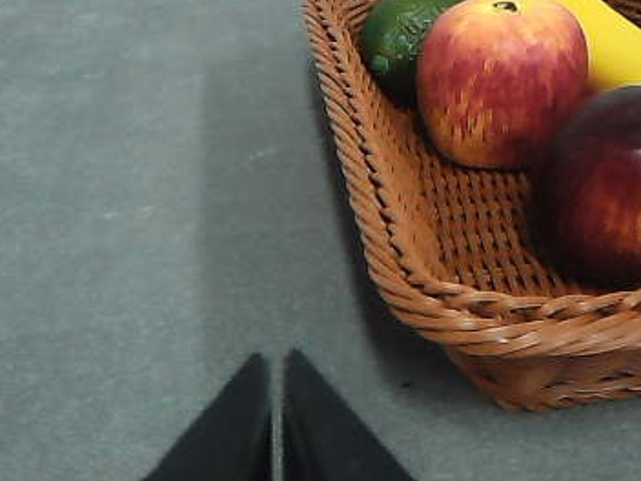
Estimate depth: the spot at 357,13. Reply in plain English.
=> The spot at 357,13 appears at a camera distance of 16.8 in.
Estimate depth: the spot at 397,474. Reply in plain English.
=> The spot at 397,474 appears at a camera distance of 3.5 in.
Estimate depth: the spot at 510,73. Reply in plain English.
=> The spot at 510,73 appears at a camera distance of 12.6 in.
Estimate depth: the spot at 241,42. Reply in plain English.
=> The spot at 241,42 appears at a camera distance of 20.4 in.
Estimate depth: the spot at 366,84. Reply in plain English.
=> The spot at 366,84 appears at a camera distance of 14.5 in.
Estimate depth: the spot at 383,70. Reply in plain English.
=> The spot at 383,70 appears at a camera distance of 15.3 in.
